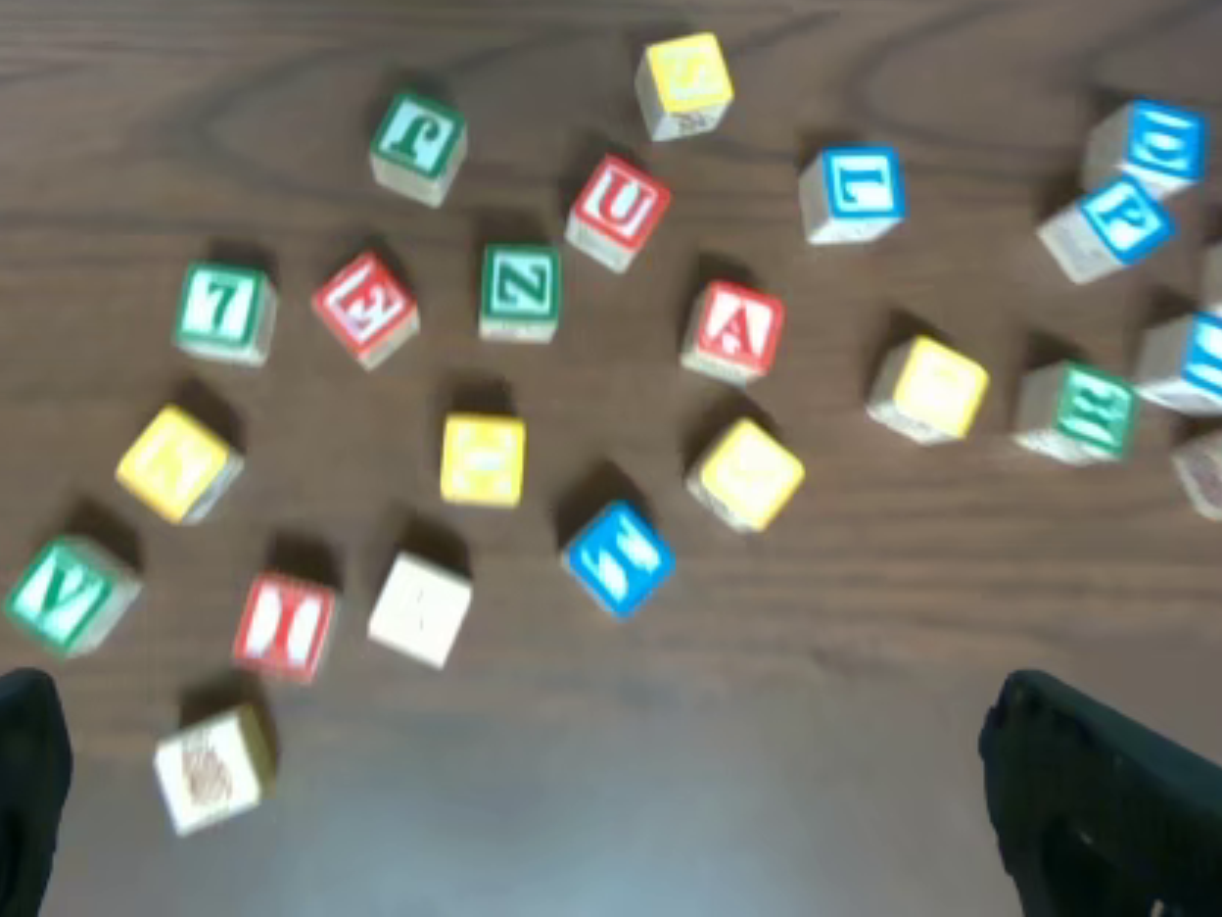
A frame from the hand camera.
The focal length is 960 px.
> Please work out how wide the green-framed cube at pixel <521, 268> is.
3.0 centimetres
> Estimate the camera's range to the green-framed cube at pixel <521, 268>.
36.9 centimetres
